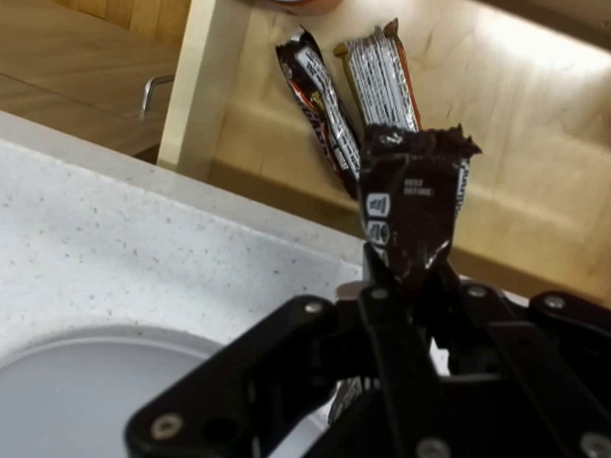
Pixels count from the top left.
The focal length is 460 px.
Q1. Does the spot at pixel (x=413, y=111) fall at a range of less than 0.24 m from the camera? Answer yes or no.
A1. No

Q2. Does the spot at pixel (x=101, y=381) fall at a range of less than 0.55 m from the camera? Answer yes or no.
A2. Yes

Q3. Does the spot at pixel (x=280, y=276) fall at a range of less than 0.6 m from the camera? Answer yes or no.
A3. Yes

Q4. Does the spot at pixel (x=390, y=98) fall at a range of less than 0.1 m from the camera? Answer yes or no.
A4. No

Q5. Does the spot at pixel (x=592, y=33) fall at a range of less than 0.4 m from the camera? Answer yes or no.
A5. Yes

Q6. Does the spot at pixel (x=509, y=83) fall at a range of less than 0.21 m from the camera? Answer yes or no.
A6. No

